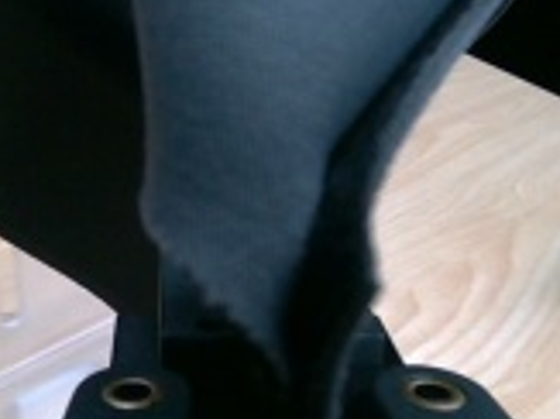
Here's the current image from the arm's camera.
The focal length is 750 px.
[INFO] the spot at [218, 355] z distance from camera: 86 millimeters
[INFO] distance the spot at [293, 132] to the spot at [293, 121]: 1 millimeter
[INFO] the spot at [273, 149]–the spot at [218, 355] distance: 27 millimeters
